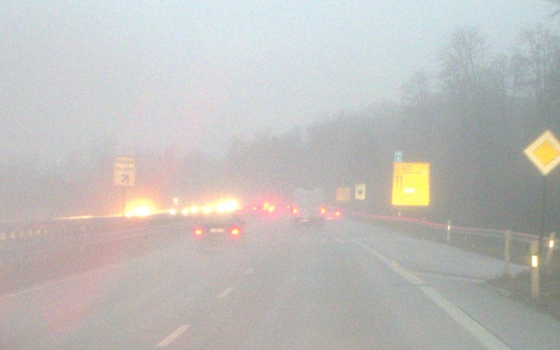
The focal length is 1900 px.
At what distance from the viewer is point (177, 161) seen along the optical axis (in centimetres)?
6793

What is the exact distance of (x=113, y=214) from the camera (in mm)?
67679

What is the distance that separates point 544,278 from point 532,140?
95.1 inches

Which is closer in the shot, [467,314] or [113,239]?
[467,314]

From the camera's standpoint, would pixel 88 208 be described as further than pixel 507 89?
Yes

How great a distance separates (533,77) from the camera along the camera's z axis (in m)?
32.9

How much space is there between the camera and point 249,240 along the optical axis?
63786mm

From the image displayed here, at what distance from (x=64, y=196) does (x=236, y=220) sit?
7.40 meters

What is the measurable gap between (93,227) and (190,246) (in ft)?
11.4

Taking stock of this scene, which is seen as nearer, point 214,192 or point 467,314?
point 467,314

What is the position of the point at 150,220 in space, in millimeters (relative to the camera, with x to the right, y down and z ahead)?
(-4603, 1631, 67725)

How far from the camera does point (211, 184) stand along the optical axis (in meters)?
67.9

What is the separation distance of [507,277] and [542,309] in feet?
2.69

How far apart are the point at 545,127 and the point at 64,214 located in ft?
121

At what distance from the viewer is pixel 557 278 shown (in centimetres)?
3289

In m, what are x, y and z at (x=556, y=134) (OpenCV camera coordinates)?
(4.83, -0.72, 32.93)

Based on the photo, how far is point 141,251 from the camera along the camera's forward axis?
67.8 meters

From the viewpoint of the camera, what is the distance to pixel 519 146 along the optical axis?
33.0 metres

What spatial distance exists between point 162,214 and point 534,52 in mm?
36048

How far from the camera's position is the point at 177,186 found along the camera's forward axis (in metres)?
67.9

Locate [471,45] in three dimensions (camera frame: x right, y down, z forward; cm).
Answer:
(333, -225, 3304)
